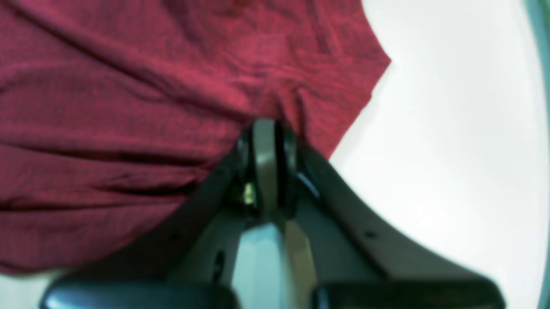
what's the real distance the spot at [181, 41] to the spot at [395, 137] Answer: Roughly 12.9cm.
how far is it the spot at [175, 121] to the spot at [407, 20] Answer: Roughly 13.8cm.
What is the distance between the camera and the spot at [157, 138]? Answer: Roughly 12.3cm.
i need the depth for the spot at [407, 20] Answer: Roughly 12.9cm.
